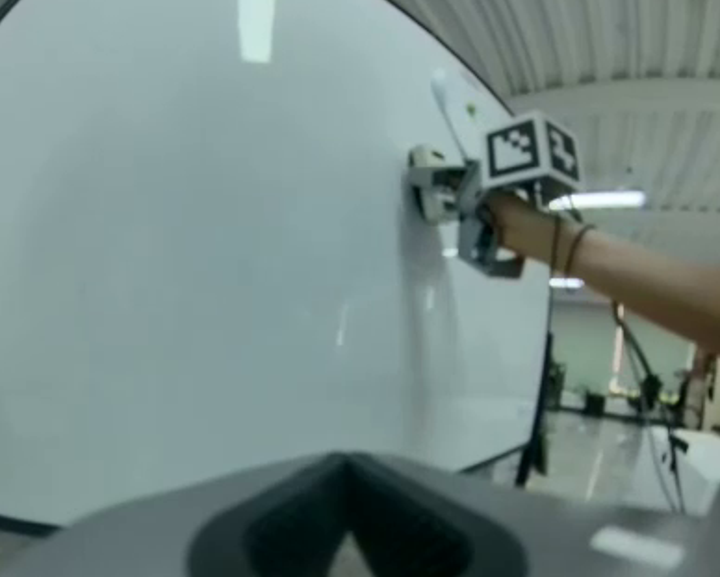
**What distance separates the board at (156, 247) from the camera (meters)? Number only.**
0.221

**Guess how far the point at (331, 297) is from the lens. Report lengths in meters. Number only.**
0.323

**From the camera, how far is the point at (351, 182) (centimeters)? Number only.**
35.1

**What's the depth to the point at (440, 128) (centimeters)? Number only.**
47.5

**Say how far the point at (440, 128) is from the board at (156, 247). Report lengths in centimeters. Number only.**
48.9

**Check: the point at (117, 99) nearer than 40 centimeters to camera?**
Yes

